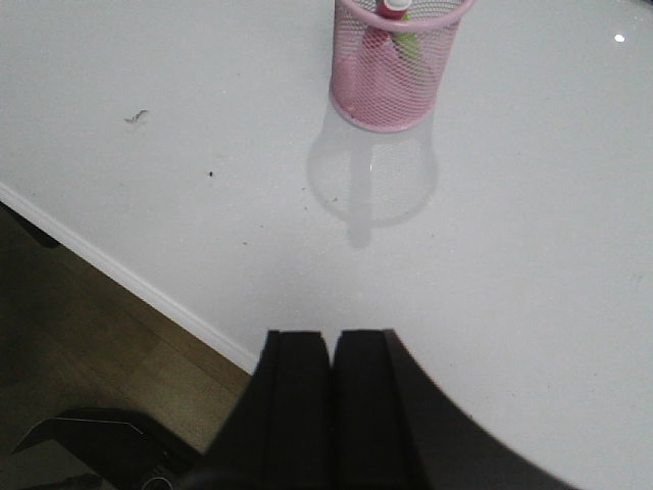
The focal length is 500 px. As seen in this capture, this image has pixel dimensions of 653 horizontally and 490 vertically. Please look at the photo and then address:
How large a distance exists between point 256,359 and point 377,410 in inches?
8.45

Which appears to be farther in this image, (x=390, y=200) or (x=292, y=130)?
(x=292, y=130)

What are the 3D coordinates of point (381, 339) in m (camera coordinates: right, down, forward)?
(0.013, 0.024, 0.112)

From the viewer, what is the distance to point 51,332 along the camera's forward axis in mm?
1025

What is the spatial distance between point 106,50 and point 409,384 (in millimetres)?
392

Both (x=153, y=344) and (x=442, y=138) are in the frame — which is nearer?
(x=442, y=138)

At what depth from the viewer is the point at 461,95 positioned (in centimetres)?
38.2

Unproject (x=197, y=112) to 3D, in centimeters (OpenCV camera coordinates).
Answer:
(-9.2, -8.8, 37.0)

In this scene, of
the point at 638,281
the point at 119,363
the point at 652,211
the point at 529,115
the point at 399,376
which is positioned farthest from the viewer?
the point at 119,363

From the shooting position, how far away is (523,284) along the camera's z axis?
317 millimetres

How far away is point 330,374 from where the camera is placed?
102mm

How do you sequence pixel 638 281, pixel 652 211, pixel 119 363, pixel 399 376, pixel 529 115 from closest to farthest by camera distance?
pixel 399 376, pixel 638 281, pixel 652 211, pixel 529 115, pixel 119 363

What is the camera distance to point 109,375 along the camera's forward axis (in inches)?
39.04

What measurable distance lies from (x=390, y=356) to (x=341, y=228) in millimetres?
231

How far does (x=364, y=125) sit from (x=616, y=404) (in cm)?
23.4

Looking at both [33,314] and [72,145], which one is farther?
[33,314]

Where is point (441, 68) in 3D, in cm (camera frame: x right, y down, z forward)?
(7.7, -10.7, 33.0)

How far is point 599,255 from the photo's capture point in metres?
0.327

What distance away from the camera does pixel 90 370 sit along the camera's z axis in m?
0.995

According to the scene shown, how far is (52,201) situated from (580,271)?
1.133 feet

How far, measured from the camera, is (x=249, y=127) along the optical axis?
365mm

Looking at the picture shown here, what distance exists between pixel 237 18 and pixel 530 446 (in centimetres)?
36.9

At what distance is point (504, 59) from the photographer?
15.70 inches
